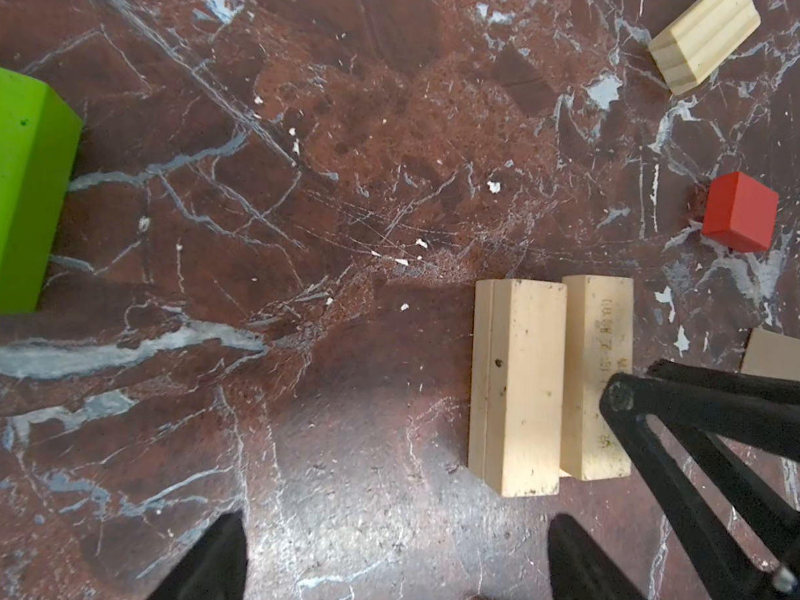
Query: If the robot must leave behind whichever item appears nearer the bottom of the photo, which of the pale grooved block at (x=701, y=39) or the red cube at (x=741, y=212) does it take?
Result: the pale grooved block
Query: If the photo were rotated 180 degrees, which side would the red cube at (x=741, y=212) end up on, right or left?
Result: left
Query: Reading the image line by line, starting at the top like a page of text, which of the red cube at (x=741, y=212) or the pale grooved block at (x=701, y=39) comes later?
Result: the red cube
